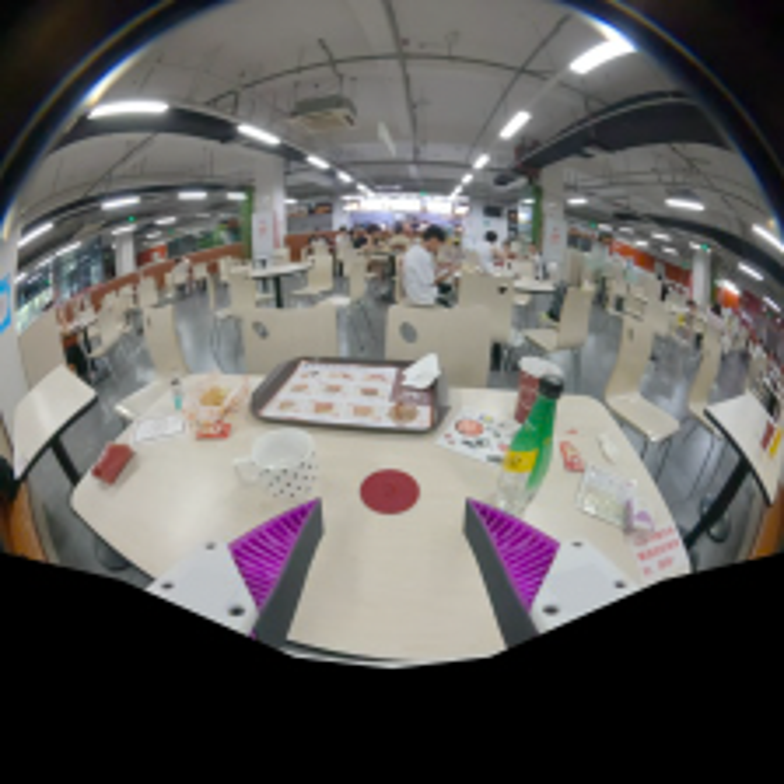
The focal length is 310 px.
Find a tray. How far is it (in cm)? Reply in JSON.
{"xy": [344, 393], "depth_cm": 67.0}
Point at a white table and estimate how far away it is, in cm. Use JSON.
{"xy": [351, 561], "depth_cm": 33.2}
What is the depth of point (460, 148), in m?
4.683
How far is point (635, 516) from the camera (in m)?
0.327
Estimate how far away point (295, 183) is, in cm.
573.8
